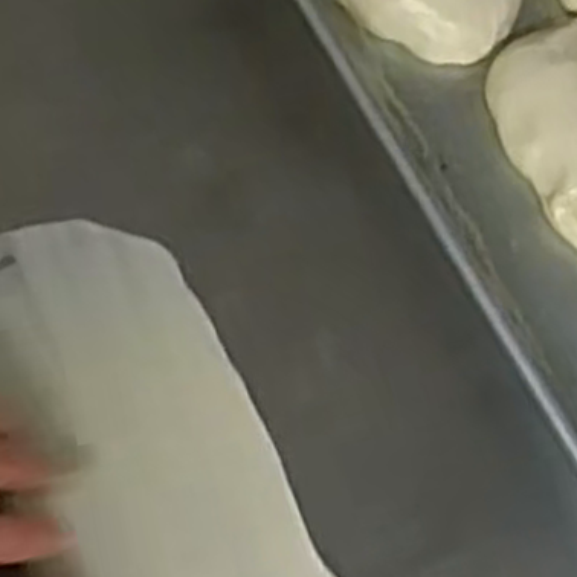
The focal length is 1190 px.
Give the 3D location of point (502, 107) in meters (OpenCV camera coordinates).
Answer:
(0.098, -0.083, 0.542)

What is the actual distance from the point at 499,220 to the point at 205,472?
0.569 feet

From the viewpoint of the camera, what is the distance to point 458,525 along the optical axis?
49.1 centimetres

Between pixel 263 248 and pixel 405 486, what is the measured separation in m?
0.12

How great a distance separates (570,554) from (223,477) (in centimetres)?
14.3

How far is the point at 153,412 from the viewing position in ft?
1.64

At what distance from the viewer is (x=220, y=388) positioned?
0.50 m

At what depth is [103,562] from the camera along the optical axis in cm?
48.3

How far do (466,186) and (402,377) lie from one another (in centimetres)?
9.7

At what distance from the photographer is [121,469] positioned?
495mm

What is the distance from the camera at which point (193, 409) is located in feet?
1.64

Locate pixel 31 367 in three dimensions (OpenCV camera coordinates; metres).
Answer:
(-0.108, 0.033, 0.510)

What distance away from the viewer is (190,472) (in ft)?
1.62

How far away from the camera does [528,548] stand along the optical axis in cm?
48.1

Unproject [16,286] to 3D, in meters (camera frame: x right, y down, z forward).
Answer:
(-0.117, -0.001, 0.521)

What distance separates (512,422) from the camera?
19.41 inches
